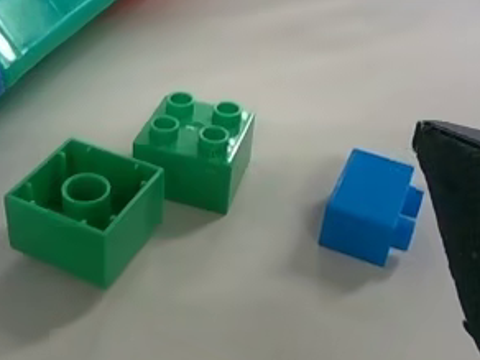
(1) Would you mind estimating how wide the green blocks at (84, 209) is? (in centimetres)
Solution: 4 centimetres
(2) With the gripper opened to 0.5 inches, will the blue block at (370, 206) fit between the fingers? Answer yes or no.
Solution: no
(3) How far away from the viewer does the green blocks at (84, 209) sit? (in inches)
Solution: 7 inches
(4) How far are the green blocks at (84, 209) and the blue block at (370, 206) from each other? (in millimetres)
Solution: 79 millimetres
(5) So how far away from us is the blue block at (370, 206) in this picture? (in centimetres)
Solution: 18 centimetres
